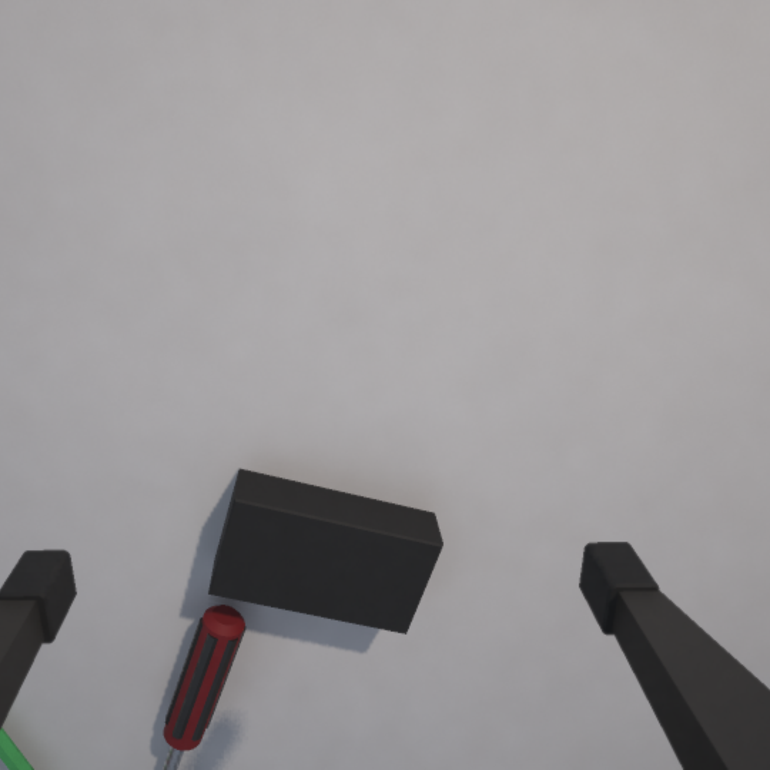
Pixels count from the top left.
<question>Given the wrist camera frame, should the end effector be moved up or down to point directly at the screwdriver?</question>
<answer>Down</answer>
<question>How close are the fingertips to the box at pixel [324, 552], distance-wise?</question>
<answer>0.133 meters</answer>
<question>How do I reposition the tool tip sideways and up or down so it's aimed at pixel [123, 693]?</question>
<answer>Left by 0.092 meters and down by 0.164 meters</answer>
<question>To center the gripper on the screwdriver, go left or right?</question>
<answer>Left</answer>
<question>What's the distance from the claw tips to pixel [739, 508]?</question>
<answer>0.229 meters</answer>
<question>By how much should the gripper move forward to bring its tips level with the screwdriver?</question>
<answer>0.118 meters</answer>
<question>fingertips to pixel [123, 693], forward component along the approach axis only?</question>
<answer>0.137 meters</answer>
